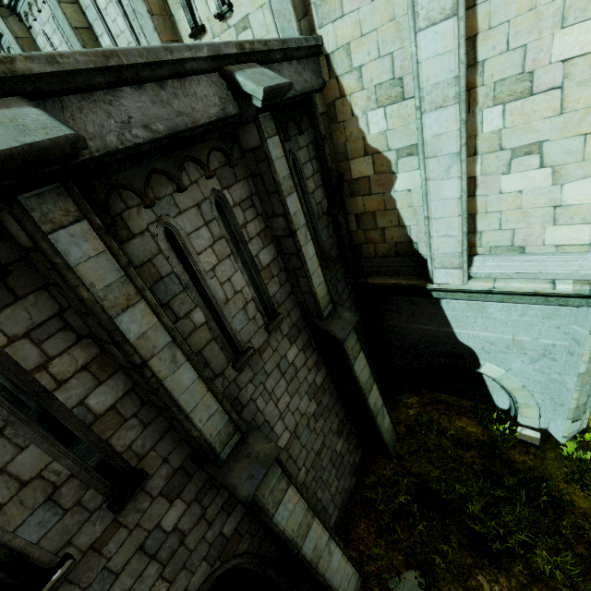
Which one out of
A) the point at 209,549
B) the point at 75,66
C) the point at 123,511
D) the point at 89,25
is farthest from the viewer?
the point at 89,25

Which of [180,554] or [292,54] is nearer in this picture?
[180,554]

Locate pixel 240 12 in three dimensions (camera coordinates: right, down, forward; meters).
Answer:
(-1.18, -6.08, 6.34)

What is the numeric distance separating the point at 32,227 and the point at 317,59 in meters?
6.07

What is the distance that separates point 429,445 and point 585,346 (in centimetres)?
431

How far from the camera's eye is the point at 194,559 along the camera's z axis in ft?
14.4

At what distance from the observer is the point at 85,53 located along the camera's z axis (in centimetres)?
273

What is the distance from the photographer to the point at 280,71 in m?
5.10

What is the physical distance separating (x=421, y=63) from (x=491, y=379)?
25.7 ft

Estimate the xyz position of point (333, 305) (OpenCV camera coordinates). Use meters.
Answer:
(0.85, 0.21, 6.54)

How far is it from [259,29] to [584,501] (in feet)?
41.2

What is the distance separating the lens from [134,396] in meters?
3.64

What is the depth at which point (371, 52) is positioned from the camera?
5500mm

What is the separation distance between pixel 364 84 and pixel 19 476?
25.3 feet

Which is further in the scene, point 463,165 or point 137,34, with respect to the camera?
point 137,34

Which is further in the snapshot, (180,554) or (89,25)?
(89,25)

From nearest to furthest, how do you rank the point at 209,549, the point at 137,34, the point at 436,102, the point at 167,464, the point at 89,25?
the point at 167,464
the point at 209,549
the point at 436,102
the point at 137,34
the point at 89,25

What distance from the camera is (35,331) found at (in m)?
2.85

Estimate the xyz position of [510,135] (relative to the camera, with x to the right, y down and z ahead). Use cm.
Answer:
(368, -275, 507)

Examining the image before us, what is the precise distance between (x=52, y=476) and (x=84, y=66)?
4.02 m

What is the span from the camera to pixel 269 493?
4.59m

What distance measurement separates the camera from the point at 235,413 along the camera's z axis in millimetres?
4680

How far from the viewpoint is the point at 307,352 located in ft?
21.6
